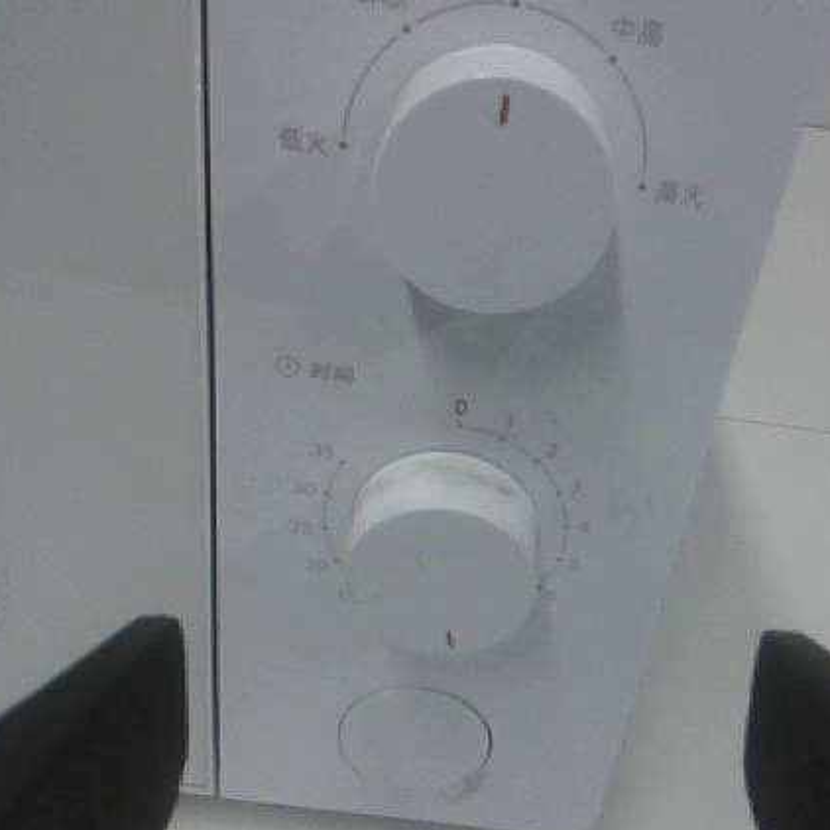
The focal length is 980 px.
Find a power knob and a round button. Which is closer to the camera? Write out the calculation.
Power knob: at (494, 181), depth ≈ 14.1 cm
Round button: at (415, 740), depth ≈ 22.4 cm
Comparison: 14.1 < 22.4
Closer: power knob
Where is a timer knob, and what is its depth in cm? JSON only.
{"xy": [439, 551], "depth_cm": 17.6}
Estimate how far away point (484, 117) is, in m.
0.137
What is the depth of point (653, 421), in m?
0.180
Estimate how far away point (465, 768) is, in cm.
22.9
